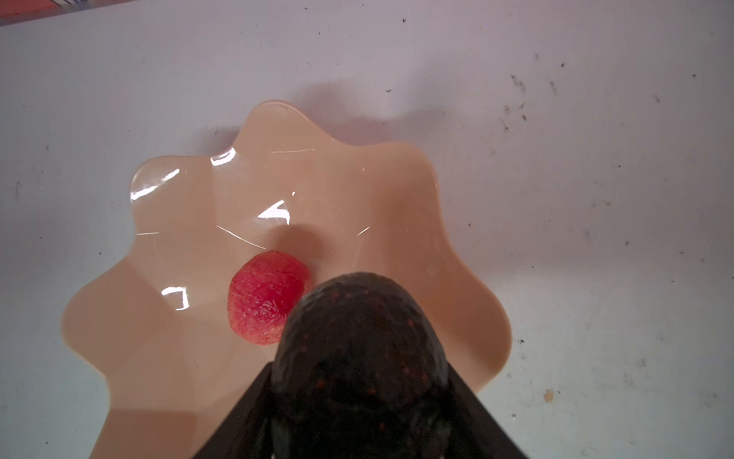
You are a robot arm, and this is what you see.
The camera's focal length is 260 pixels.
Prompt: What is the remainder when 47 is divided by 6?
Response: 5

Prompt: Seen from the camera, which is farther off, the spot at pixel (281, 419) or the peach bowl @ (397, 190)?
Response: peach bowl @ (397, 190)

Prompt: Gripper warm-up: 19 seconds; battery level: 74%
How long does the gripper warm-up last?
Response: 19 seconds

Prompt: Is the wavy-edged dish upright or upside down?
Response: Upright

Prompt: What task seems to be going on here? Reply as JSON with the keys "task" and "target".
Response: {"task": "picking up or placing an object", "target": "wavy-edged bowl"}

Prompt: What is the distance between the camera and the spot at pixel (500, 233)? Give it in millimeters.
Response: 197

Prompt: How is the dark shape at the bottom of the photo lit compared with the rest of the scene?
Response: It is in deep shadow, while the rest of the scene is much brighter.

